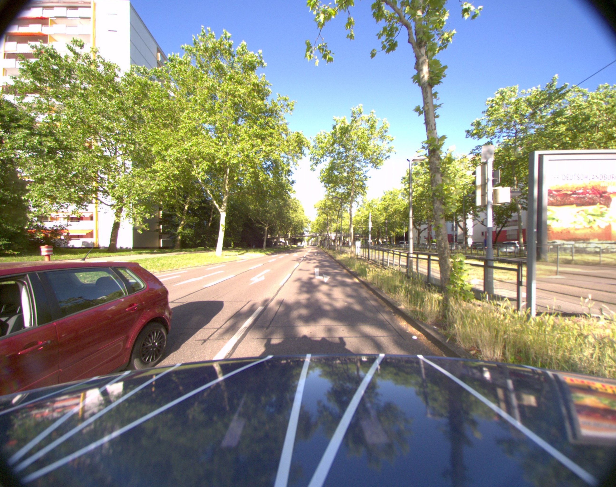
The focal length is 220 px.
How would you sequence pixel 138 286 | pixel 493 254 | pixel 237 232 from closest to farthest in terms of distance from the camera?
1. pixel 138 286
2. pixel 493 254
3. pixel 237 232

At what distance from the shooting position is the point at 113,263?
13555 mm

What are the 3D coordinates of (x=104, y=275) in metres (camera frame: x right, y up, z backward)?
(-2.58, -0.38, -2.73)

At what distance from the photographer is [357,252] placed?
17.1 meters

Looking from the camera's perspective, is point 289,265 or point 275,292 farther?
point 289,265

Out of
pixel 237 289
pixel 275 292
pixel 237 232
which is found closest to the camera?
pixel 275 292

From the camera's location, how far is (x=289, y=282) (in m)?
9.53

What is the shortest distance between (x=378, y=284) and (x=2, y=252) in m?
21.9

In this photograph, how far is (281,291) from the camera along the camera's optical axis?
782 centimetres

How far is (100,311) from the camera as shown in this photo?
246cm

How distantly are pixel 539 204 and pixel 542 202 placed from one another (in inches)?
1.9

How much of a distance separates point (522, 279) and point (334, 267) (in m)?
11.1

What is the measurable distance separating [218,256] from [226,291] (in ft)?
48.7

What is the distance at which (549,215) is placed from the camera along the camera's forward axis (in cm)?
314

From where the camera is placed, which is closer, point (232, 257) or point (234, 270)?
point (234, 270)

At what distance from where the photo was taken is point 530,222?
3263 mm

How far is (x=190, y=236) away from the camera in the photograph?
115 feet

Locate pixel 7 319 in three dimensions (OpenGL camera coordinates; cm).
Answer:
(-234, -57, -168)

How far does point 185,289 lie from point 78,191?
15412mm

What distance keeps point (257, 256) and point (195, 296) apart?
21.9 metres

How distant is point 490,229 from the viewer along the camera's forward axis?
17.9 ft

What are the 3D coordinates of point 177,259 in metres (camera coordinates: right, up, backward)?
(-11.05, -1.09, -18.13)

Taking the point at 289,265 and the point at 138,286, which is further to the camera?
the point at 289,265
